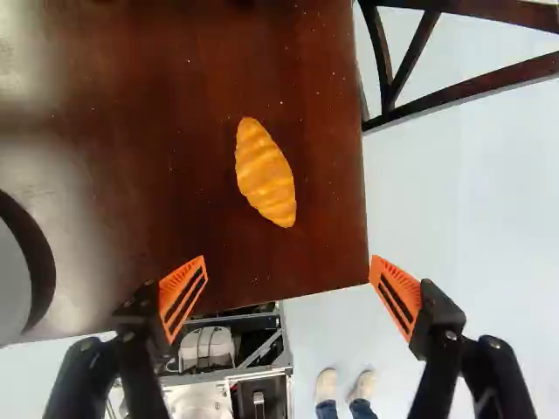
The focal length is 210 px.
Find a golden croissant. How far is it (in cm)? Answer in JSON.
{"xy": [265, 176], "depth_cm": 24.4}
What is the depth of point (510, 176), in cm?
112.8
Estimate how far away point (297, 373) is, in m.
1.257
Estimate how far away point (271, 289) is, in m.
0.316
